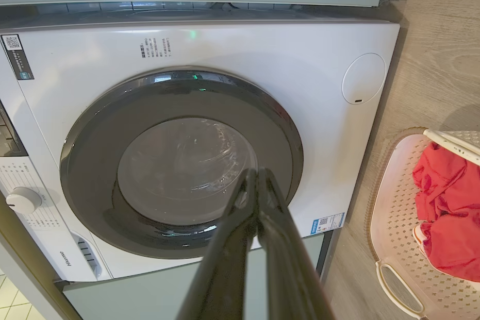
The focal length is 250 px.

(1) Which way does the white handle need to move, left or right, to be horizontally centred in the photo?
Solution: left
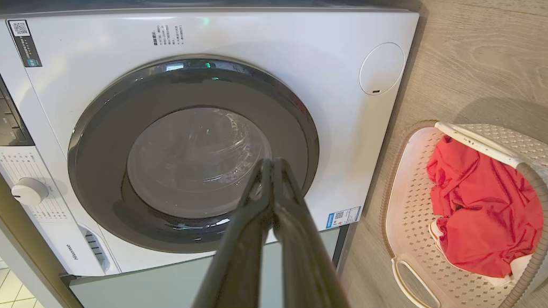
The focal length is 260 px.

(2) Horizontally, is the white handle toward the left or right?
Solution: right
